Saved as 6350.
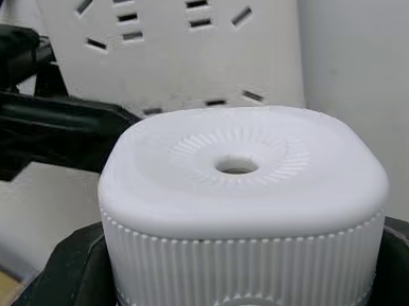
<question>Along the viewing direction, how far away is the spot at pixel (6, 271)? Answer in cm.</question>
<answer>43.2 cm</answer>
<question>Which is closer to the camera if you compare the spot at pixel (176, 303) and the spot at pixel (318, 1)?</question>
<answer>the spot at pixel (176, 303)</answer>
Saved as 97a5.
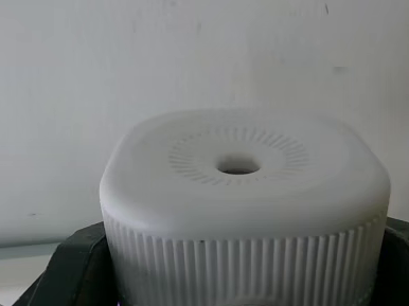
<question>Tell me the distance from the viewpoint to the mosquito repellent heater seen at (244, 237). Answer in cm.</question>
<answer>6.6 cm</answer>
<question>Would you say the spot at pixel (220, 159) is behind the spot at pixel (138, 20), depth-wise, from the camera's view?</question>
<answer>nope</answer>
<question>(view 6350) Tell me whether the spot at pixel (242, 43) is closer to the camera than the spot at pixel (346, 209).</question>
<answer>nope</answer>
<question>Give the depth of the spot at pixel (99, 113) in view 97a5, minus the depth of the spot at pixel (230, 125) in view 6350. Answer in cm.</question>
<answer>8.4 cm</answer>
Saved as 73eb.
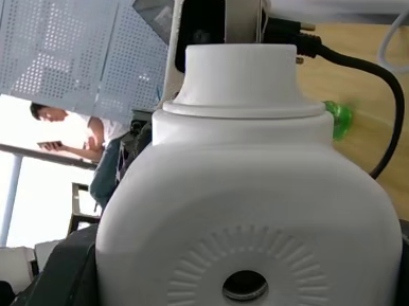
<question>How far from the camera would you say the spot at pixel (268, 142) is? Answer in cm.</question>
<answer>7.5 cm</answer>
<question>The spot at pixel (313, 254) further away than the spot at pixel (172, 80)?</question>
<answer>nope</answer>
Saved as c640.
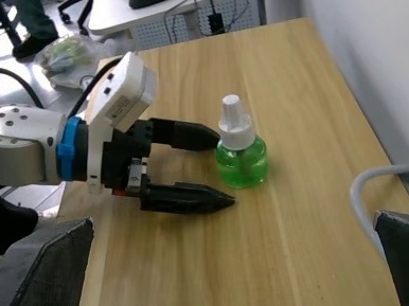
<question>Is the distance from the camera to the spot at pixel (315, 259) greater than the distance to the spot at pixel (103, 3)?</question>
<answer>nope</answer>
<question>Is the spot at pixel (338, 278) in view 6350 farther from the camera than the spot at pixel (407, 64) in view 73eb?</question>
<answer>nope</answer>
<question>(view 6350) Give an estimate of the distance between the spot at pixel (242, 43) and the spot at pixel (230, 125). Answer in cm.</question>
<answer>4.7 cm</answer>
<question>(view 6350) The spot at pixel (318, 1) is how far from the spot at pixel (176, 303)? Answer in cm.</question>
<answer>12.0 cm</answer>
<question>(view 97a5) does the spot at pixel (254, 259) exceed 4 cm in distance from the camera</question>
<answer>yep</answer>
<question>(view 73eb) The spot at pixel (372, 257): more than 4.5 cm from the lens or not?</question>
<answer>yep</answer>
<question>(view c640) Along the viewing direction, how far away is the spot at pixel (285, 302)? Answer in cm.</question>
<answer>27.5 cm</answer>
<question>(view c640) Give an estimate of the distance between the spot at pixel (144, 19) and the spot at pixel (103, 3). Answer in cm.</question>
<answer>12.5 cm</answer>
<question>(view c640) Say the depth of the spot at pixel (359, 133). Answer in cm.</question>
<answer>38.5 cm</answer>
